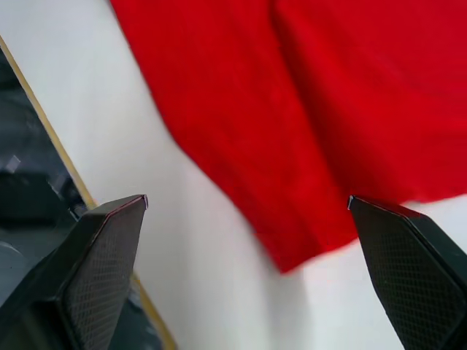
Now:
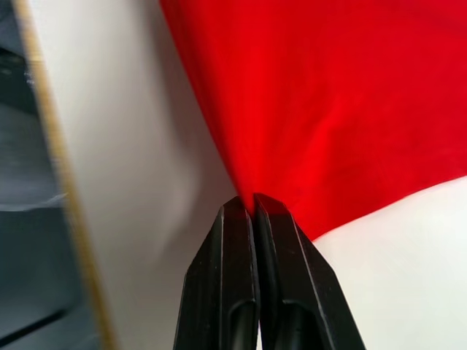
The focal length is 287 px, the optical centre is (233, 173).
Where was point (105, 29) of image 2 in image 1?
[147, 165]
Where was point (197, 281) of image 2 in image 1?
on the gripper
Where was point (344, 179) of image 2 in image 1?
hidden
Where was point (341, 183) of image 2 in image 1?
hidden
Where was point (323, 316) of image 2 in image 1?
on the gripper
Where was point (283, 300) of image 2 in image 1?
on the gripper
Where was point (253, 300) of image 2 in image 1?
on the gripper
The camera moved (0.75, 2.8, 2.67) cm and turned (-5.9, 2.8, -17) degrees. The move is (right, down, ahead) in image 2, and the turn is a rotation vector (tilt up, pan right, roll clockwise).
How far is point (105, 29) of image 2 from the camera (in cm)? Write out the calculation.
Same point in image 1: (147, 165)
Lens distortion: small
Without the rotation = (147, 165) rotated by (5.9, -2.8, 17) degrees = (141, 108)
Disparity in y = 108 - 29 = 79 px
Pixels from centre = 108 - 173 = -65 px
Depth = (focal length * move down - pixels from centre * move ahead) / disparity = (287 * 2.8 - (-65) * 2.67) / 79 = (803.6 - (-173.55)) / 79 = 977.15 / 79 = 12.4 cm
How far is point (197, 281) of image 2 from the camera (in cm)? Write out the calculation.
Same point in image 1: it moves with the camera, so can't triangulate
Depth by eye ≈ 6.1 cm
